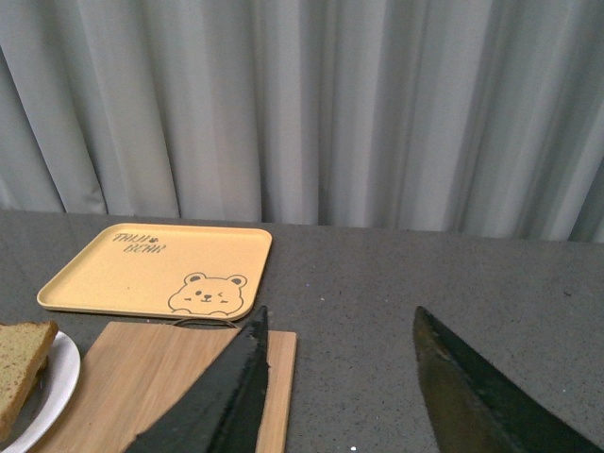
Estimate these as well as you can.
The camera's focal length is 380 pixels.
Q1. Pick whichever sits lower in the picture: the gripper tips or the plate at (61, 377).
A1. In the picture, the plate at (61, 377) appears lower than the gripper tips.

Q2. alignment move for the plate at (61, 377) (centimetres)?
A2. 26.0 cm to the left and 25.8 cm down, then it's aligned.

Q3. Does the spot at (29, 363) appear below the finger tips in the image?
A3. Yes.

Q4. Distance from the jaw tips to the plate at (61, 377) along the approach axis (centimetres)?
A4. I'd say 18.3 cm.

